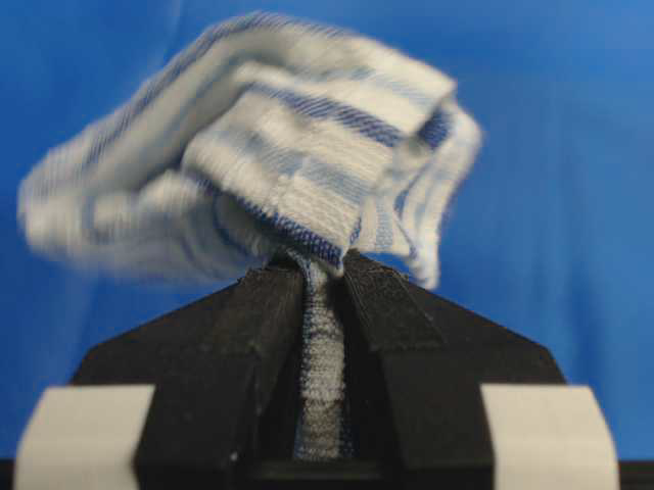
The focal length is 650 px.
Checking: how far is the surface at (332, 14) from my camera right now (centimeters)? Roughly is fine. approx. 46 centimetres
For this image, determine the depth of the surface at (617, 147). (Unit: centimeters) Roughly is fine. approx. 41 centimetres
Depth-wise, which is further back, the surface at (93, 63) or the surface at (649, 330)? the surface at (93, 63)
Checking: how far is the surface at (20, 144) from my camera right now (centimeters)? Roughly is fine. approx. 41 centimetres
how far away is the surface at (165, 26) from the camera in this shot
(Unit: centimeters) Roughly is fine. approx. 46 centimetres
How far away does the surface at (611, 118) sit from the point where this was shot (centimeters)? Roughly is fine. approx. 42 centimetres
